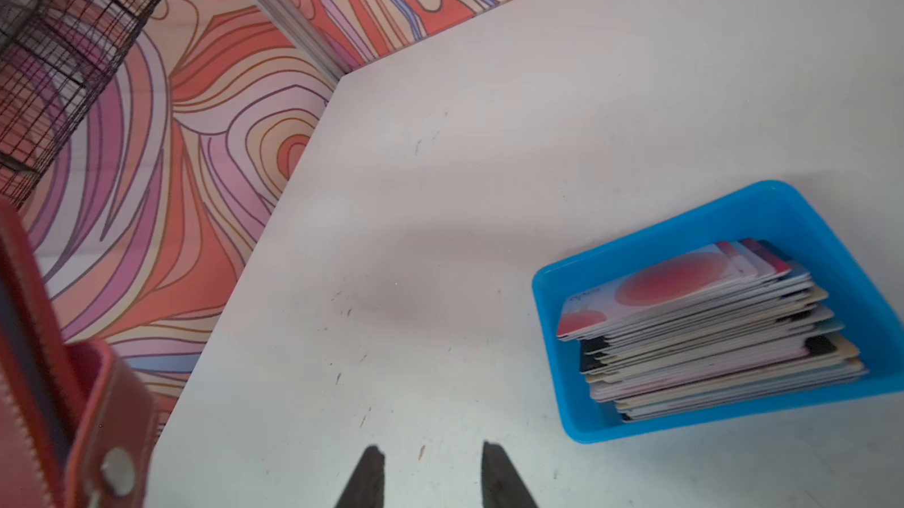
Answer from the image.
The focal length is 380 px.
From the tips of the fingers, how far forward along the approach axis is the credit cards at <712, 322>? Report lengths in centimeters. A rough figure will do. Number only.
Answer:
8
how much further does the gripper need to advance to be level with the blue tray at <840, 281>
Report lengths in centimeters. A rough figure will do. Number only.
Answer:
7
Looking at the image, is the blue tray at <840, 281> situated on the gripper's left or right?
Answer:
right
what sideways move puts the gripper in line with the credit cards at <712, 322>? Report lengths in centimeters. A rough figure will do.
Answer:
right 13
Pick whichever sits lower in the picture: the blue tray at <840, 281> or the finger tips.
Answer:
the finger tips
